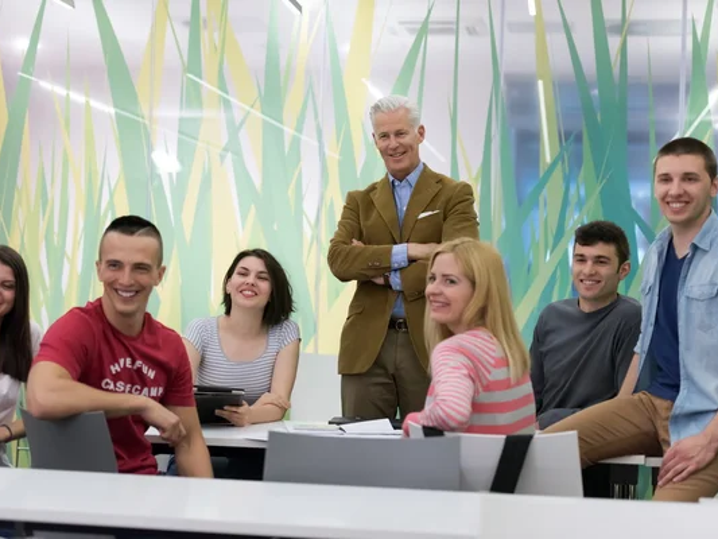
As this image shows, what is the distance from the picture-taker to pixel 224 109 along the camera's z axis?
5.72m

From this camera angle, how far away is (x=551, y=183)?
525cm

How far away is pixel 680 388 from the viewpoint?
290 centimetres

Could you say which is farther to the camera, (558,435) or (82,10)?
(82,10)

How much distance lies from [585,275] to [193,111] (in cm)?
289

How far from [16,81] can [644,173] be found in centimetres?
366

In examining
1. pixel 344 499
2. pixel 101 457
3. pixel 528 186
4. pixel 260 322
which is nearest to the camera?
pixel 344 499

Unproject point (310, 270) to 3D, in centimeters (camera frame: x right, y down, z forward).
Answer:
(-27, 0, 555)

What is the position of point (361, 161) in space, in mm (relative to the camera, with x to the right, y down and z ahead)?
(15, -590, 5496)

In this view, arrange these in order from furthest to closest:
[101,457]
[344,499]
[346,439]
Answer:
1. [101,457]
2. [346,439]
3. [344,499]

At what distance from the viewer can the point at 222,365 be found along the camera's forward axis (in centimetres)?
372

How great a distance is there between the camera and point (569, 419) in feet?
9.97

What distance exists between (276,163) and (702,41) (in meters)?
2.34

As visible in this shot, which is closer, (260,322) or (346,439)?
(346,439)

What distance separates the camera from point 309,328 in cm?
556

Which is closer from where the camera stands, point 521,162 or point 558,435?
point 558,435

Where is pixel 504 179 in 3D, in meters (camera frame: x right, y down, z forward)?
(0.77, -0.47, 5.32)

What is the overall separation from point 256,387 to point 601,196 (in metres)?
2.33

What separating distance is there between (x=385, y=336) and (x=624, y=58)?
7.91 ft

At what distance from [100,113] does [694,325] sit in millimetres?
4028

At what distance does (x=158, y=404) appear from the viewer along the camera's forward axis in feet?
7.79

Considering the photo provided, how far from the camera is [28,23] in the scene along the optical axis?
6015 millimetres

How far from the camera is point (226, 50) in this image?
572cm
